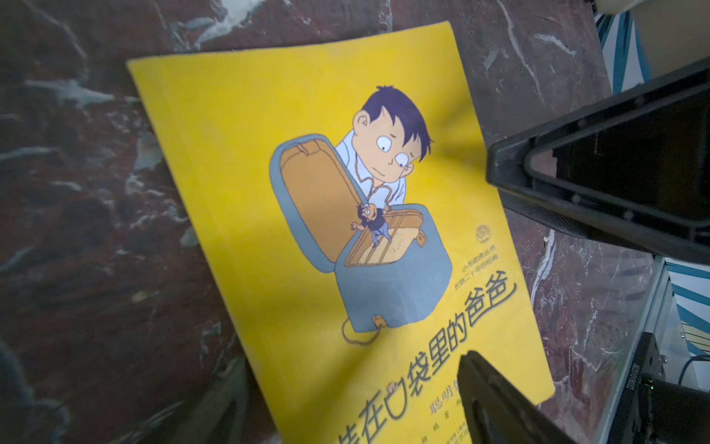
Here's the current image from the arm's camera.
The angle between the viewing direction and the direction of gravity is 31 deg.
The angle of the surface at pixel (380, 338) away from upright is 82 deg.
